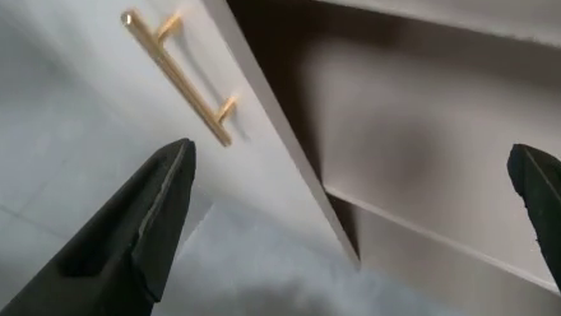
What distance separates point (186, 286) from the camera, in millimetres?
roughly 959 mm
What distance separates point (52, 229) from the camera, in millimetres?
roughly 755 mm
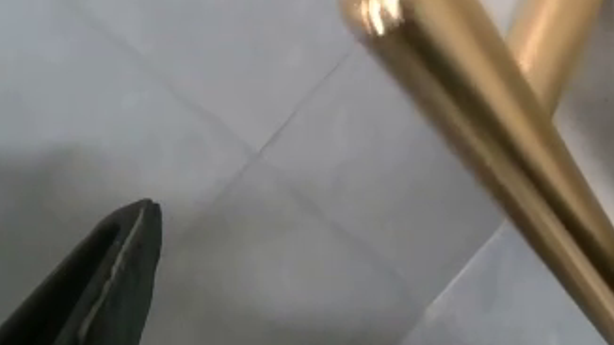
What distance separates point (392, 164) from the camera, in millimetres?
roughly 757 mm
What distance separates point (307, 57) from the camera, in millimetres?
roughly 660 mm
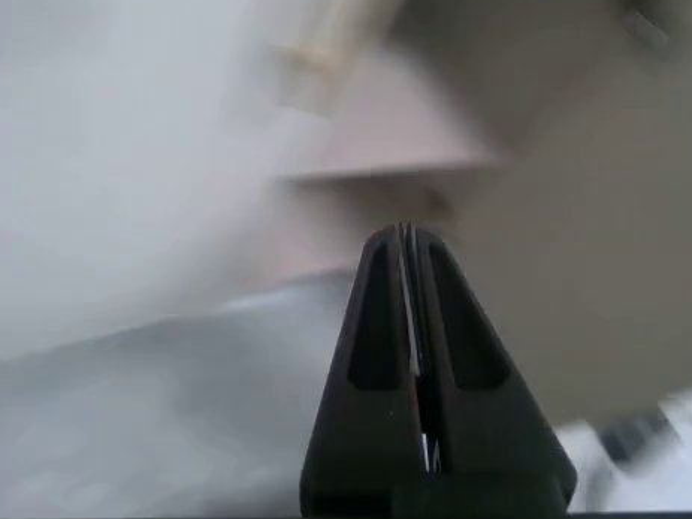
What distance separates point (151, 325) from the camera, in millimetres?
roughly 737 mm
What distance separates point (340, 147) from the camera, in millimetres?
roughly 532 mm
